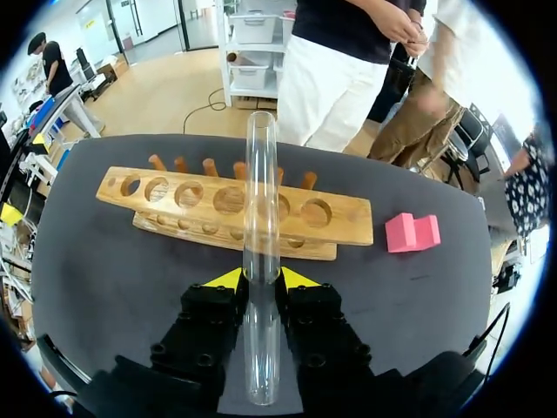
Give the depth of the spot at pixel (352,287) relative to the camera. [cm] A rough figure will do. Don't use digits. eighteen centimetres
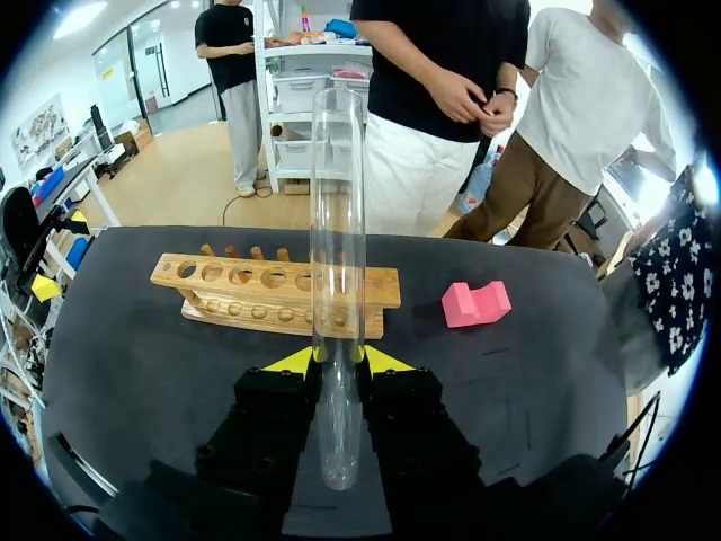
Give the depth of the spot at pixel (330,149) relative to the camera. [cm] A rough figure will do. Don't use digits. nine centimetres
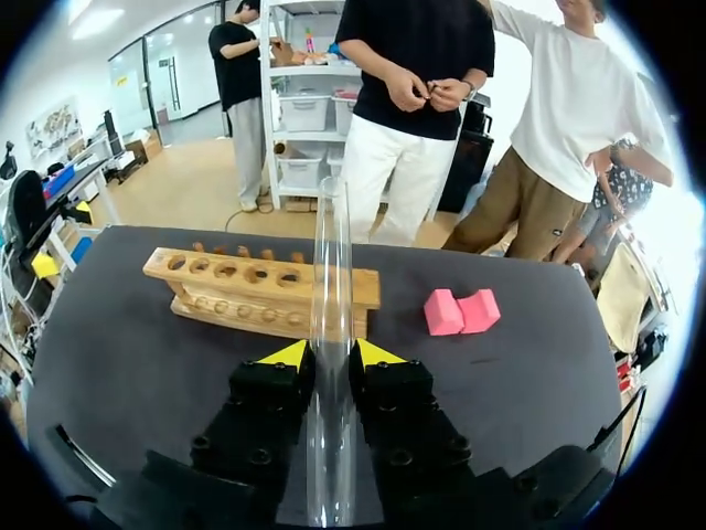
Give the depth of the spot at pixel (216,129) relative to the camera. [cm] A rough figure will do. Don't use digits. two hundred ninety-four centimetres
